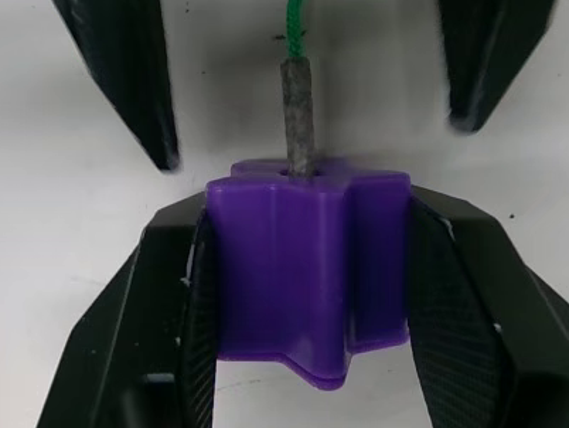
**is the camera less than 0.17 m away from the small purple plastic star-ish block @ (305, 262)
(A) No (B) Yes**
(B)

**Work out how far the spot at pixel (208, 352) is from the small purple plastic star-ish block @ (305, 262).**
0.02 m

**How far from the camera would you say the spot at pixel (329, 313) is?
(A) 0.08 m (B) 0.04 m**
(A)

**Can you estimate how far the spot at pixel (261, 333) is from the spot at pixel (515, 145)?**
0.06 m

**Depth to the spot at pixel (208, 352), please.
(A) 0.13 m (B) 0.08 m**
(B)

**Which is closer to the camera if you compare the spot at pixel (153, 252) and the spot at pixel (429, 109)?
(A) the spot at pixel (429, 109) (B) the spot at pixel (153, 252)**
(B)

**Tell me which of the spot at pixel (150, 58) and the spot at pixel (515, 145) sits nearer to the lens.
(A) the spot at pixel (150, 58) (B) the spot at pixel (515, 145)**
(A)

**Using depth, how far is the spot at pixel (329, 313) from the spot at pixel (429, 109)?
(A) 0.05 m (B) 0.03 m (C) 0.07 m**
(A)

